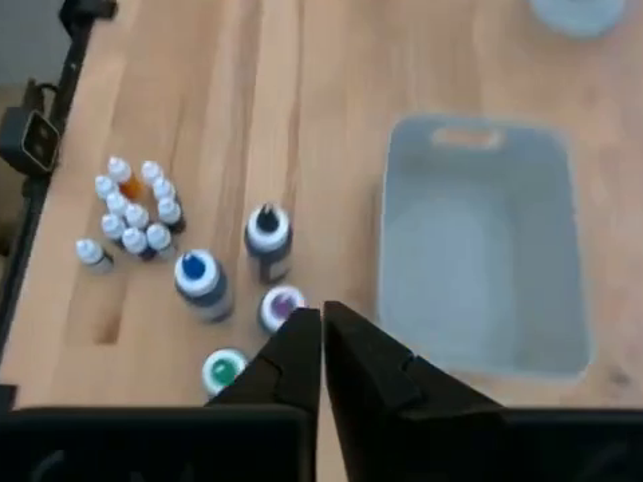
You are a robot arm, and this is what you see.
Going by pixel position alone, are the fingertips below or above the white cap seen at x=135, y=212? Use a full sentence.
The fingertips appear below the white cap seen at x=135, y=212 in the picture.
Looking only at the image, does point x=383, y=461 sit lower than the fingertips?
Yes.
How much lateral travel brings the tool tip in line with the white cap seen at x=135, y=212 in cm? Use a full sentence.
The side offset from the fingertips to the white cap seen at x=135, y=212 works out to 12.7 cm to the left.
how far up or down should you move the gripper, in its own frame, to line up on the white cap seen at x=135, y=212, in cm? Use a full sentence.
In the gripper frame, the vertical correction needed to align with the white cap seen at x=135, y=212 is 4.4 cm down.
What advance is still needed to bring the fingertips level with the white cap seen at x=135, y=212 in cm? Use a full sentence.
Projected onto the approach axis, the distance from the fingertips to the white cap seen at x=135, y=212 comes to 24.3 cm.
